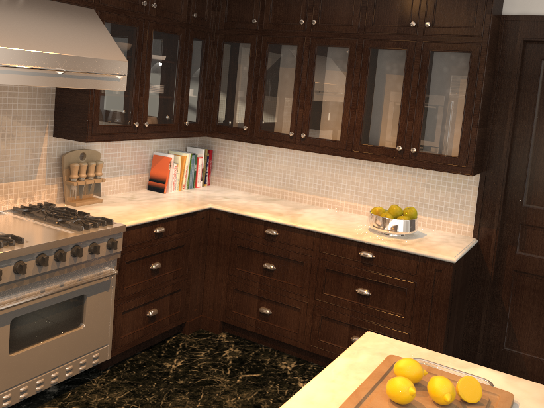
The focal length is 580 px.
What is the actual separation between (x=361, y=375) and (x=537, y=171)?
2419 mm

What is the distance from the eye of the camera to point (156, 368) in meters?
3.68

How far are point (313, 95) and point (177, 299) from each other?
5.50 feet

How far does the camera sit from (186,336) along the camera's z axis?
13.7 ft

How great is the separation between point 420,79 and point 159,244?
1940 mm

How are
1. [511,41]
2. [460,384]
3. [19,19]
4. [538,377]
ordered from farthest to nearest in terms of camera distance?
[538,377] → [511,41] → [19,19] → [460,384]

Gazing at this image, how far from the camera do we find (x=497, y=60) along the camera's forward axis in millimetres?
3625

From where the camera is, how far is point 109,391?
3.37 m

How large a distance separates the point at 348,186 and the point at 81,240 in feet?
6.51

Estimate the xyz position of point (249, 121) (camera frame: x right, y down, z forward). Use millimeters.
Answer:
(-168, -606, 4263)

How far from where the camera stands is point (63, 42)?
9.42ft

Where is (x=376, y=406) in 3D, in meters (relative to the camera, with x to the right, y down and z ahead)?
(0.28, 0.55, 1.67)

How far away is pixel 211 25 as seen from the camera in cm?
427

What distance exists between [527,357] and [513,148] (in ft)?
4.38

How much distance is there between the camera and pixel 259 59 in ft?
13.6

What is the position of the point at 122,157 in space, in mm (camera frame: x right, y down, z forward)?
(-1074, -329, 4148)

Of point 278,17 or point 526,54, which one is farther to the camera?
point 278,17

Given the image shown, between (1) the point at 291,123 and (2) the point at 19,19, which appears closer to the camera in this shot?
(2) the point at 19,19

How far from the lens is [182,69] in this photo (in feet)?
13.4

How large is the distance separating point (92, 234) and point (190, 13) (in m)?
1.81

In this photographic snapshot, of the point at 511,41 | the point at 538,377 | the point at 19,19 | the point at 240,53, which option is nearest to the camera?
the point at 19,19

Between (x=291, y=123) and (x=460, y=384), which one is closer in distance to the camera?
(x=460, y=384)

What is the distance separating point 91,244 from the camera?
315cm
